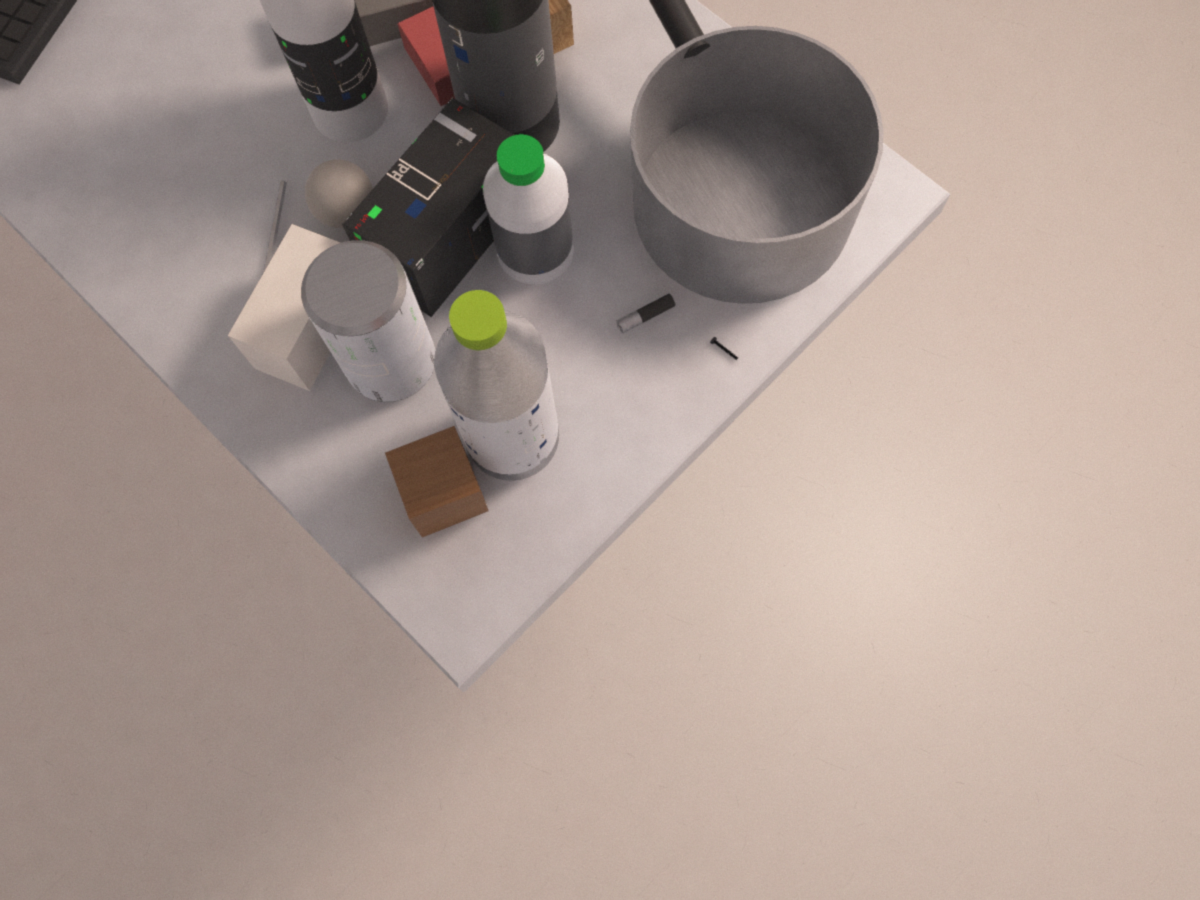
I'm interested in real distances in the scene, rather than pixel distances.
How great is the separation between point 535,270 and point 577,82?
0.179 m

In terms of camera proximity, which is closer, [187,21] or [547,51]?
[547,51]

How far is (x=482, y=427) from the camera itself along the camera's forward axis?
682 millimetres

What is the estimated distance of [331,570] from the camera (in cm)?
156.7

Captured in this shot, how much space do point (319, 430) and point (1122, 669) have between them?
1.176m

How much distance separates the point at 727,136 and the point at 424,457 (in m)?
0.347

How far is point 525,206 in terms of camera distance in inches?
29.15

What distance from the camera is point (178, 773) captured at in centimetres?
148.5

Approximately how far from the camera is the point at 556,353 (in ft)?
2.668

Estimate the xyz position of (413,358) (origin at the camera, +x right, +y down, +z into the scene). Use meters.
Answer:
(-0.126, -0.062, 0.759)

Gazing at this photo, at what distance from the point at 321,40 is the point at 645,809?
3.430 ft

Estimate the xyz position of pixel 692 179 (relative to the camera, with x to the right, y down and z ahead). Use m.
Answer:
(0.070, -0.204, 0.852)

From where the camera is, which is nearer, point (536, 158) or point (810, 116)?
point (536, 158)

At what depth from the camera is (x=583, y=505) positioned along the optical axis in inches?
30.58

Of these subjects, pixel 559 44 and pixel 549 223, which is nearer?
pixel 549 223

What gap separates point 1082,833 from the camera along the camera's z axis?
4.709ft

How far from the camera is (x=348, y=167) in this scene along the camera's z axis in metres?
0.815
